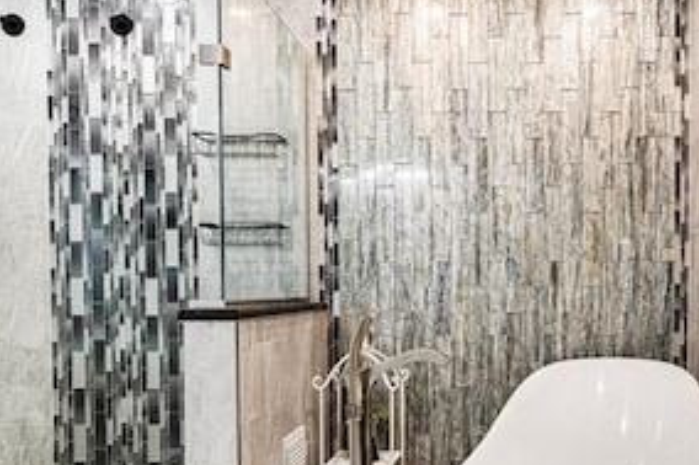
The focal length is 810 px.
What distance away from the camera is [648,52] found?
328 cm

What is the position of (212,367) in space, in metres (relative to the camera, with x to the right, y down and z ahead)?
(-0.38, 0.39, 2.40)

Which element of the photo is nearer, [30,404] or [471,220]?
[30,404]

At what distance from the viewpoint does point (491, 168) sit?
335cm

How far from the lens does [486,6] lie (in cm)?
341

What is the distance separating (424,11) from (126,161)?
1.38m

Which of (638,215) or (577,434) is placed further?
(638,215)

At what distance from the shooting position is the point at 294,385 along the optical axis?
295 centimetres

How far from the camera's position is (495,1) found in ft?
11.2

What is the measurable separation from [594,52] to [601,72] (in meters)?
0.09

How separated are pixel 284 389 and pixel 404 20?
5.33 feet

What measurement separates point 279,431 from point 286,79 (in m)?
1.34

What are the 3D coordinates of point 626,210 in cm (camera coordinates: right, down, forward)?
(115, -10, 324)

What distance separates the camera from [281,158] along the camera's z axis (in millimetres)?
3171

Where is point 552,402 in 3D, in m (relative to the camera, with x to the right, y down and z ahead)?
(0.72, 0.60, 2.77)

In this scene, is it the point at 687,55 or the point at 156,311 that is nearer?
the point at 156,311

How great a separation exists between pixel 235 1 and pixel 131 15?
0.32 meters

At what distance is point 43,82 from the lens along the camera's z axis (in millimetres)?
2878

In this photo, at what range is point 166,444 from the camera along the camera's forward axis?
8.64ft

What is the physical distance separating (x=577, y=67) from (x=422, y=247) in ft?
3.23

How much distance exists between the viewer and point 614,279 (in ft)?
10.6
